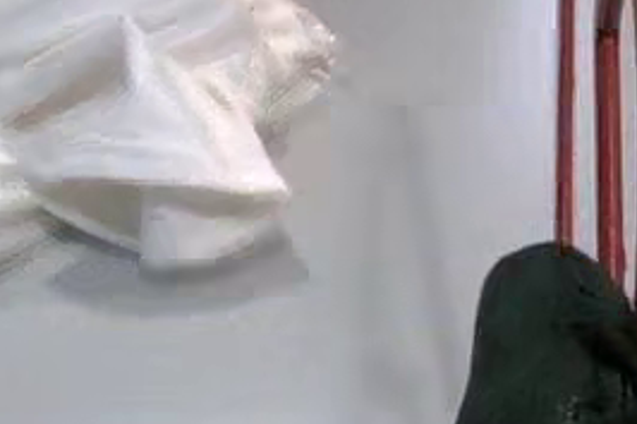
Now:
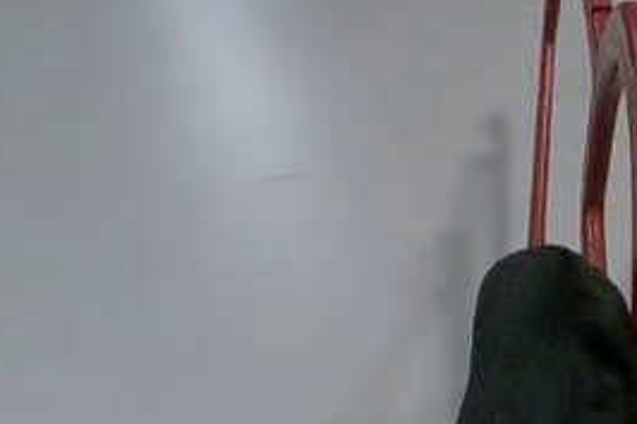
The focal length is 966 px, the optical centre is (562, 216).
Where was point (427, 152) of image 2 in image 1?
out of view
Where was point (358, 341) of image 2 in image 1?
out of view
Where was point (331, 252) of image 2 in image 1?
out of view
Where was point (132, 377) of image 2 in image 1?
out of view
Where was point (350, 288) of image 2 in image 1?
out of view
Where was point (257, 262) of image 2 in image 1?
out of view
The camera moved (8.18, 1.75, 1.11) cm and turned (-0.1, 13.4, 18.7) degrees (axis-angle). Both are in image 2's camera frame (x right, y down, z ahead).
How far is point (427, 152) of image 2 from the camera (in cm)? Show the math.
Match in image 1: out of view, so can't triangulate
Depth by eye ≈ 33.2 cm
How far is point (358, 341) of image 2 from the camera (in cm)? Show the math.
Match in image 1: out of view, so can't triangulate
Depth by eye ≈ 25.0 cm
